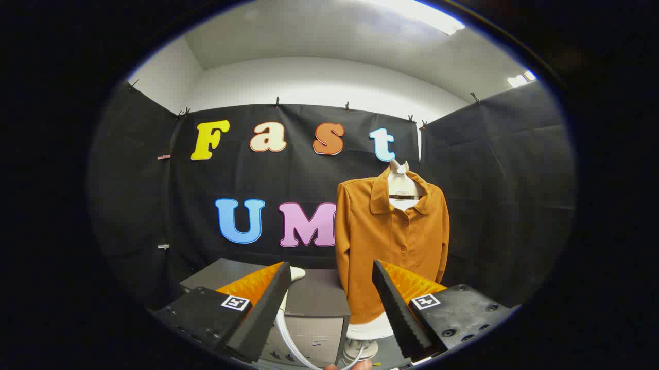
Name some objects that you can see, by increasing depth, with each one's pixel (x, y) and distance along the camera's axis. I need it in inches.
- orange shirt: [368, 228], 19.1 in
- yellow letter: [207, 135], 31.9 in
- blue letter: [226, 207], 32.8 in
- yellow letter: [273, 141], 36.9 in
- pink letter: [295, 218], 37.5 in
- black curtain: [296, 173], 38.2 in
- brown letter: [328, 141], 40.3 in
- blue letter: [380, 136], 43.7 in

